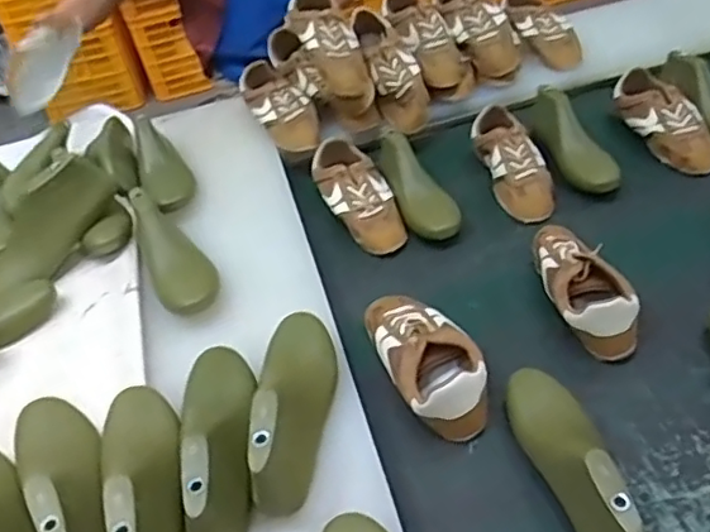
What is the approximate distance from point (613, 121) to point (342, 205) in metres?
0.52

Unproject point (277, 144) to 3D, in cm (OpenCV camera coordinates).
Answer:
(-12.8, -20.5, 122.3)

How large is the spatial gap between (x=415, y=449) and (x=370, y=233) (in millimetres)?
371

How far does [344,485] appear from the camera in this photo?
0.69m

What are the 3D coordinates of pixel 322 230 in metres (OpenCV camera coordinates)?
(-0.049, -0.054, 1.102)

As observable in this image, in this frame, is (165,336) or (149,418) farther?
(165,336)

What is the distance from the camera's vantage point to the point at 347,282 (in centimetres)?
101.5

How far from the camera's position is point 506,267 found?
3.181 ft

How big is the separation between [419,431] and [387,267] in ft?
1.02

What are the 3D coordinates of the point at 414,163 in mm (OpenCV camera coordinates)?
(93, -157, 1093)

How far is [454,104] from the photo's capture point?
1.27m

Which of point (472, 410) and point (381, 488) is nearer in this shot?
point (381, 488)

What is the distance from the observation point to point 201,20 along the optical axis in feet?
5.30

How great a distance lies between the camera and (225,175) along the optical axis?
3.863 feet

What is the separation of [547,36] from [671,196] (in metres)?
0.46

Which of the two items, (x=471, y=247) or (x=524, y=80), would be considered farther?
(x=524, y=80)

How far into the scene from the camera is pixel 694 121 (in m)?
1.11

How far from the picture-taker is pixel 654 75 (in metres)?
1.22

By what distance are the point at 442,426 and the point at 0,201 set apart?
0.78 m

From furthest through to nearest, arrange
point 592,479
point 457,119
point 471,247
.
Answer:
1. point 457,119
2. point 471,247
3. point 592,479

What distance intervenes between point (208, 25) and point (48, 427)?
1.08 meters

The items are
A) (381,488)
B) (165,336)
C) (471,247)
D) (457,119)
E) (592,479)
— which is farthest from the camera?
(457,119)

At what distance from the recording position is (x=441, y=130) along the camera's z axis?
119.6 centimetres
